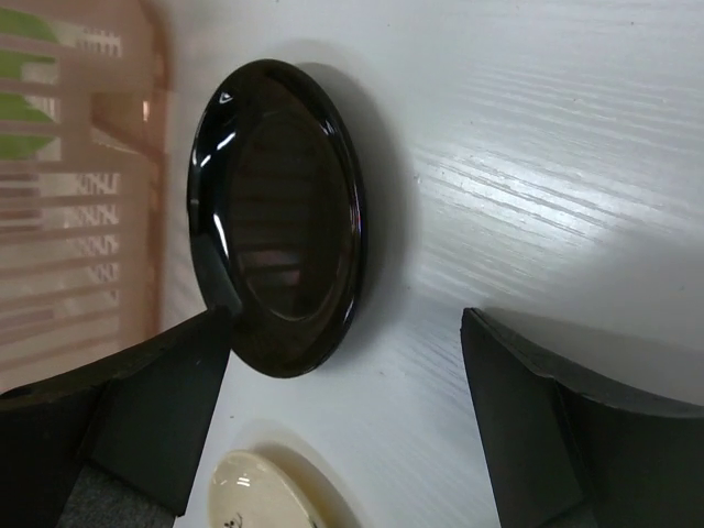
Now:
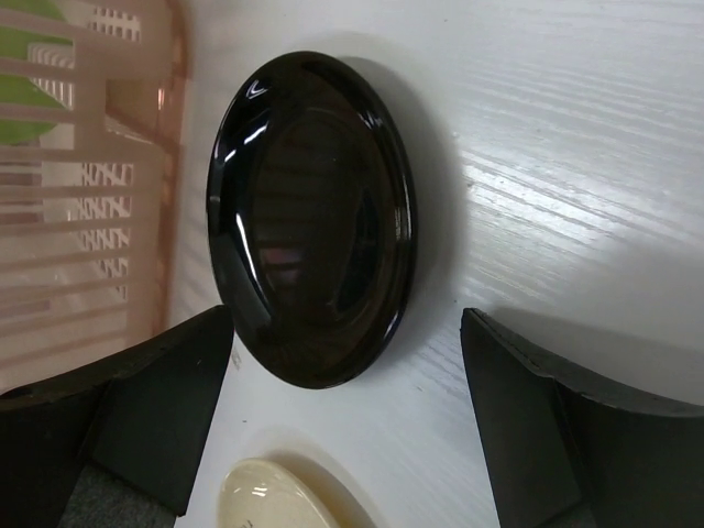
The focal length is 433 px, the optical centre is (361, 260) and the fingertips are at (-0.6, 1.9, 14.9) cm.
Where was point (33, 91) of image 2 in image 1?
[27, 108]
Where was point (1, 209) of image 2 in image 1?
[4, 223]
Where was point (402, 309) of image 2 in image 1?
[358, 298]
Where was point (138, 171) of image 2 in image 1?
[125, 179]
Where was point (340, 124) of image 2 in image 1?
[299, 127]
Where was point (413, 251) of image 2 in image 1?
[363, 244]
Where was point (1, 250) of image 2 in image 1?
[2, 258]
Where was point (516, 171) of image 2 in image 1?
[474, 167]
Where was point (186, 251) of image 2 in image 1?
[175, 256]
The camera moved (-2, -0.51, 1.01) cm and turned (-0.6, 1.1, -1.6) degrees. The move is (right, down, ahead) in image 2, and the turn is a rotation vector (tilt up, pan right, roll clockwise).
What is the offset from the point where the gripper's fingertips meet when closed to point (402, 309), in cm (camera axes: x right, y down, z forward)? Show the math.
Same point in image 1: (358, 298)
Lens distortion: small
Without the rotation = (358, 298) rotated by (0.6, -1.1, 1.6) degrees = (349, 293)
Parallax in x = 349 − 402 = -53 px
Pixels from centre = 349 − 361 = -12 px
Depth = (focal length × move right − pixels from centre × move ahead) / parallax = (433 × (-2) − (-12) × 1.01) / (-53) = (-866 − (-12.12)) / (-53) = -853.88 / (-53) = 16.1 cm
Right of the camera = (x − centre x) × depth / focal length = (402 − 361) × 16.1 / 433 = 1.5 cm
Down from the camera = (y − centre y) × depth / focal length = (309 − 260) × 16.1 / 433 = 1.8 cm
Offset = (right, down, depth) − fingertips = (1.5, 1.8, 16.1) − (-0.6, 1.9, 14.9) = (2.1, -0.1, 1.2) cm
Between the fingers? maybe
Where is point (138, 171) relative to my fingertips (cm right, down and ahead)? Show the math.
Same point in image 1: (125, 179)
Lens distortion: small
Without the rotation = (125, 179) rotated by (0.6, -1.1, 1.6) degrees = (116, 167)
Parallax in x = 116 − 138 = -22 px
Pixels from centre = 116 − 361 = -245 px
Depth = (focal length × move right − pixels from centre × move ahead) / parallax = (433 × (-2) − (-245) × 1.01) / (-22) = (-866 − (-247.45)) / (-22) = -618.55 / (-22) = 28.1 cm
Right of the camera ≈ -14.7 cm
Down from the camera ≈ -5.9 cm
Offset = (right, down, depth) − fingertips = (-14.7, -5.9, 28.1) − (-0.6, 1.9, 14.9) = (-14.1, -7.8, 13.2) cm
Between the fingers? no
